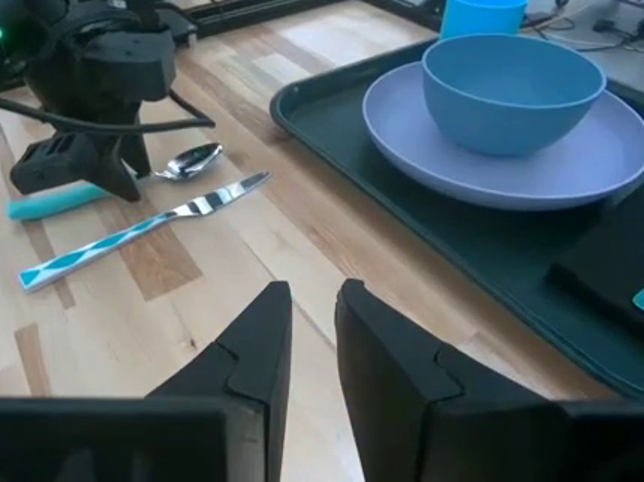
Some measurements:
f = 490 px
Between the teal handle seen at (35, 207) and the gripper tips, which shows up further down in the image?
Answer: the gripper tips
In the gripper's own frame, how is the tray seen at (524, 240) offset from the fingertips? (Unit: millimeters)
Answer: 193 mm to the right, 95 mm down, 254 mm forward
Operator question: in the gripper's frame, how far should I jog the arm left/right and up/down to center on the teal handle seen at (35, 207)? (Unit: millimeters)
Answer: 208 mm to the left, 82 mm down
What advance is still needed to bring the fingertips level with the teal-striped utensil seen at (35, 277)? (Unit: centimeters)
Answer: approx. 22.3 cm
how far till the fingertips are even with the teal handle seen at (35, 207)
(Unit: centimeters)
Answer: approx. 29.3 cm
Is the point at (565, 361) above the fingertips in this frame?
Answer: no
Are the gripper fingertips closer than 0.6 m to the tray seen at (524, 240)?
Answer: yes
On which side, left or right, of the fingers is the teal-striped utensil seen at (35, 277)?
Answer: left
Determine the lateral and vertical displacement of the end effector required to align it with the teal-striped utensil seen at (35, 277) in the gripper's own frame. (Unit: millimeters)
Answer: 182 mm to the left, 112 mm down
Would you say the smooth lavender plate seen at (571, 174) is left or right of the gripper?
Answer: right
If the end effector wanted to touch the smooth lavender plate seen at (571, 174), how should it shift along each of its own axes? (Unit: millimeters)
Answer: 252 mm to the right, 56 mm down, 306 mm forward
